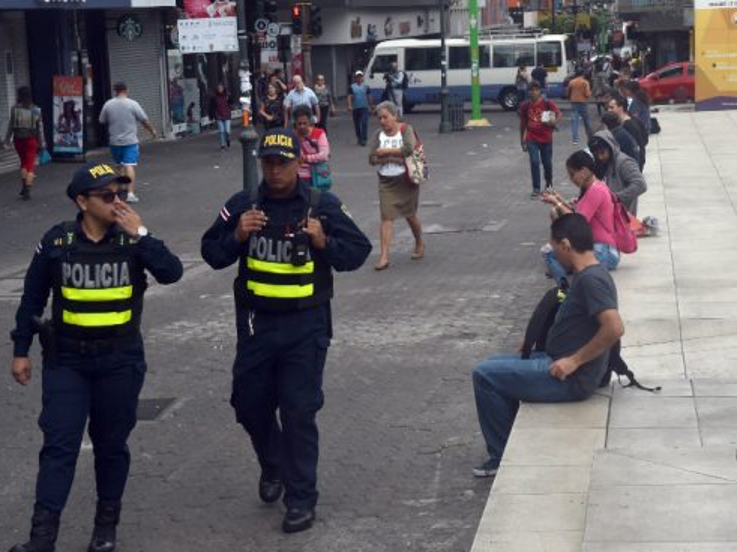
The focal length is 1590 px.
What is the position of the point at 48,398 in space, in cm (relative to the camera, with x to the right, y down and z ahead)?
(-140, 54, 701)

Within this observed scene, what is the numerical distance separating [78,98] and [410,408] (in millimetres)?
20990

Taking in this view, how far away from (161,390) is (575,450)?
368 centimetres

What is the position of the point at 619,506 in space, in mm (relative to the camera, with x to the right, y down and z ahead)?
(1081, 994, 6833)

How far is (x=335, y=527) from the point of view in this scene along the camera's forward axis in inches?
298

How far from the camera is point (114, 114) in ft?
74.3

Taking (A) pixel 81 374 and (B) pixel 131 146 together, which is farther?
(B) pixel 131 146

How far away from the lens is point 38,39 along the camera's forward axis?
32124mm

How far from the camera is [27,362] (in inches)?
284

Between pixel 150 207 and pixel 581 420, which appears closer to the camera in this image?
pixel 581 420

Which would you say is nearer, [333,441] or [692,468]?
[692,468]

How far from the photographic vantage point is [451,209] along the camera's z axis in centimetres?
2109

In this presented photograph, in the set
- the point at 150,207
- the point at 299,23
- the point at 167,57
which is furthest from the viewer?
the point at 299,23

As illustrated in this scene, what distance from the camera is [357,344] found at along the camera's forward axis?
1208 cm

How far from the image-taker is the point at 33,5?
29.1 metres

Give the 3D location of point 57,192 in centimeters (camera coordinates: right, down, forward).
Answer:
(-484, -130, 2492)

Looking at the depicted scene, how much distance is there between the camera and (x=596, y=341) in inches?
318

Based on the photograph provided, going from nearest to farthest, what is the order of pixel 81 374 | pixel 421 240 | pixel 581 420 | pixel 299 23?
pixel 81 374
pixel 581 420
pixel 421 240
pixel 299 23

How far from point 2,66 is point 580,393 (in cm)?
2471

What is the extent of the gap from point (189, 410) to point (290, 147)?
315 centimetres

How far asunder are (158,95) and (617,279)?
25.5 metres

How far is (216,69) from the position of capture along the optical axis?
142ft

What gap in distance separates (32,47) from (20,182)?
637 centimetres
